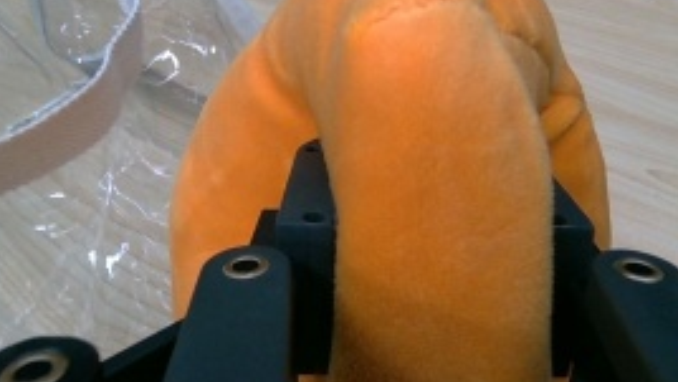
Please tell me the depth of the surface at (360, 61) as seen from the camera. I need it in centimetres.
7.0 centimeters
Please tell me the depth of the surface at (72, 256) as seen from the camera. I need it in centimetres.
32.6 centimeters
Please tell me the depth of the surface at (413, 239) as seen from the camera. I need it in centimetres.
6.9 centimeters
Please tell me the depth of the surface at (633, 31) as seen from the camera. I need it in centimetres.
36.7 centimeters
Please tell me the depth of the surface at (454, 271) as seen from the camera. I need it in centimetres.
6.8 centimeters
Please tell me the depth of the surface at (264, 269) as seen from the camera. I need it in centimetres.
7.4 centimeters
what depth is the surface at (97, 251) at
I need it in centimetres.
32.6 centimeters
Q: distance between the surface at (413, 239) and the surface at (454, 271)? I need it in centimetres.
0.6 centimeters
